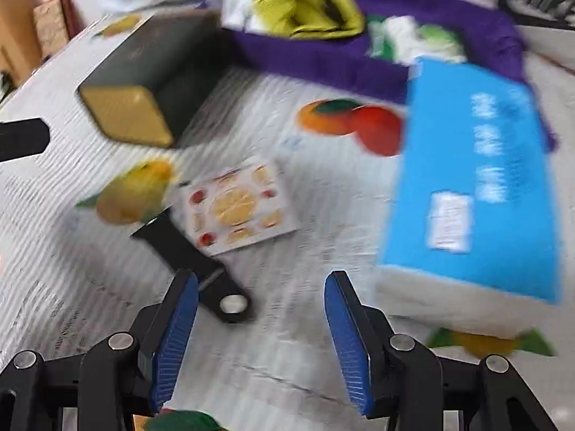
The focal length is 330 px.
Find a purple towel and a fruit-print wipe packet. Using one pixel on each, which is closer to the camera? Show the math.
Purple towel: at (492, 41), depth ≈ 26.2 cm
Fruit-print wipe packet: at (231, 209), depth ≈ 20.6 cm
Compare the depths: 20.6 < 26.2
Closer to the camera: fruit-print wipe packet
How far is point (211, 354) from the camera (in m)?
0.154
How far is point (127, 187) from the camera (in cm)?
23.2
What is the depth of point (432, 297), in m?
0.121
